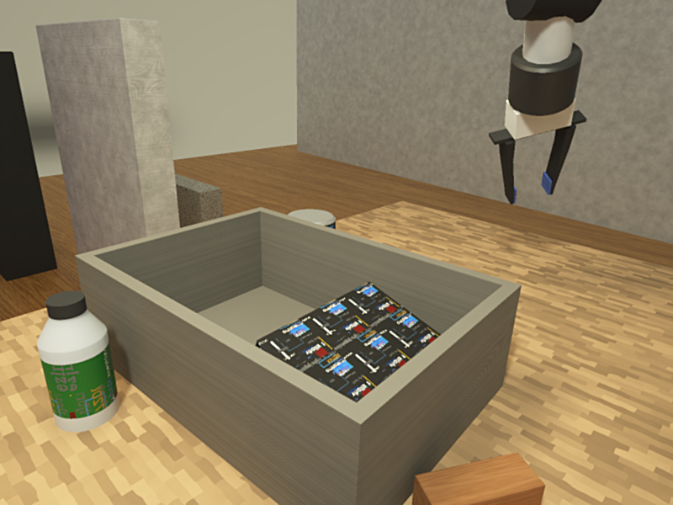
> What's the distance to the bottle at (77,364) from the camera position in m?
Roughly 0.408 m.
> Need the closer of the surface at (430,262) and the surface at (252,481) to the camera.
Closer: the surface at (252,481)
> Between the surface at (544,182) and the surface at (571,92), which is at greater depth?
The surface at (544,182) is further away.
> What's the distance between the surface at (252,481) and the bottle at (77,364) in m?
It's about 0.179 m.
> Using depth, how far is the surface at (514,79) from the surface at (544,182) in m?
Around 0.191 m.
